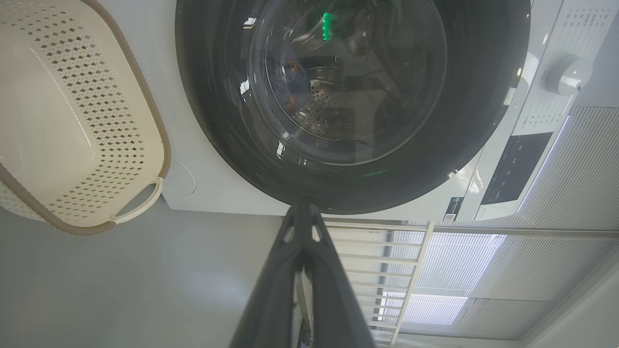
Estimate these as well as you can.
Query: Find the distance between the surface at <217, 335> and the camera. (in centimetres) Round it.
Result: ~81 centimetres.
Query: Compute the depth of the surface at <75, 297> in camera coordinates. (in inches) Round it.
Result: ~14 inches.
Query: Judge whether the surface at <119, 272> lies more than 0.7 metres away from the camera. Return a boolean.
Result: False
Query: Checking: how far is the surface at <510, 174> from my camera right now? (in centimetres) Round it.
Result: ~41 centimetres.
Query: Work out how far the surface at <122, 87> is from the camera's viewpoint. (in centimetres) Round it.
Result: ~36 centimetres.
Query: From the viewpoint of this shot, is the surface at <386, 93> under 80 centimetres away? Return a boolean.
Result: True
